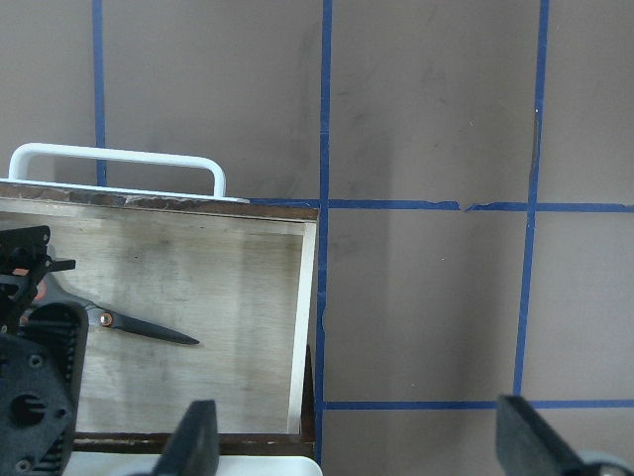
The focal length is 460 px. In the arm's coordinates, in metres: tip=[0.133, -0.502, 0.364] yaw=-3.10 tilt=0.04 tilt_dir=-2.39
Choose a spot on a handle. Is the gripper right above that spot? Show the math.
Handle: pixel (25, 153)
Where the gripper would land: (321, 267)
Error right in the picture ≈ -0.235 m
Error up in the picture ≈ 0.117 m
Picture right, in the arm's axes = (cos(yaw), sin(yaw)) = (cos(-3.10), sin(-3.10)) = (-0.999, -0.042)
Picture up, in the arm's axes = (-sin(yaw), cos(yaw)) = (0.042, -0.999)
Move = error right * picture right + error up * picture up = -0.235 * (-0.999, -0.042) + 0.117 * (0.042, -0.999) = (0.240, -0.107) m
Target = tip + move = (0.133, -0.502) + (0.240, -0.107) = (0.373, -0.609) m
Distance to move = sqrt(0.240^2 + (-0.107)^2) = 0.263 m
Lined up (within 0.02 m)? 0.263 >= 0.02, so no
